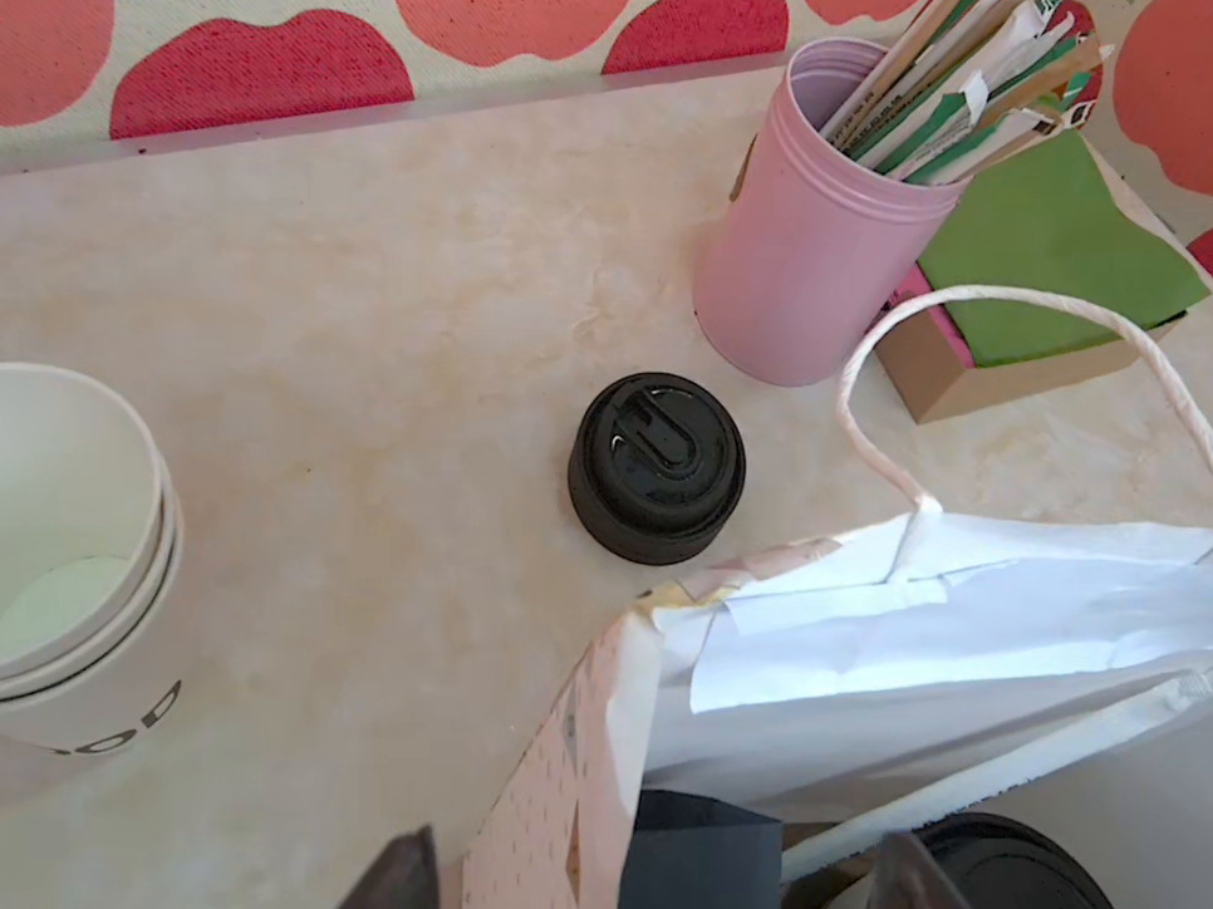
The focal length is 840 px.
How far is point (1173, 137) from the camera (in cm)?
76.9
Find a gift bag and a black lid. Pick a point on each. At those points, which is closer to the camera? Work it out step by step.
Gift bag: at (884, 671), depth ≈ 19.2 cm
Black lid: at (658, 451), depth ≈ 41.9 cm
Comparison: 19.2 < 41.9
Answer: gift bag
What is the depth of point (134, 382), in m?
0.41
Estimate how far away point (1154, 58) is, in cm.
76.5
